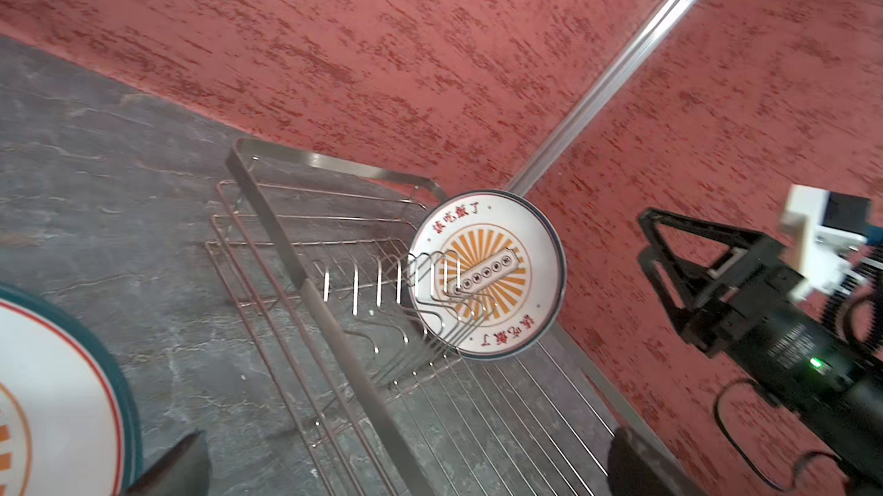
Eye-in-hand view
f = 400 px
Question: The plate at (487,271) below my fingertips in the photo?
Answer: no

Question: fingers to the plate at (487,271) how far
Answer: roughly 37.4 cm

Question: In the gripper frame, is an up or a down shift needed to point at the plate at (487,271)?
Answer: down

